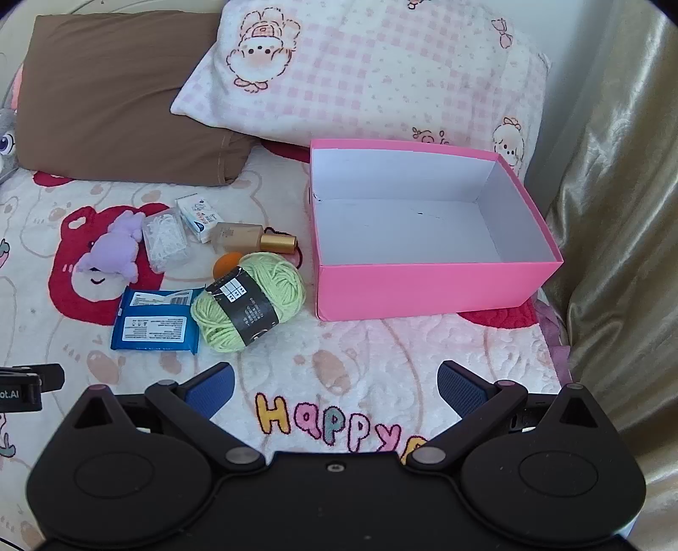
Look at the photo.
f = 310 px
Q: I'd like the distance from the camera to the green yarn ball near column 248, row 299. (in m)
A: It's roughly 0.292 meters from the lens.
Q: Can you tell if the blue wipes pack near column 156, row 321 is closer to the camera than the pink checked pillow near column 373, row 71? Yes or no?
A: yes
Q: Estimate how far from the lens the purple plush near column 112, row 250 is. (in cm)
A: Its depth is about 34.5 centimeters.
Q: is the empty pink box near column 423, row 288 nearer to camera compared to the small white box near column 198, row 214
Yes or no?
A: yes
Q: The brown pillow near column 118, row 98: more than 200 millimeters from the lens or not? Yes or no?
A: yes
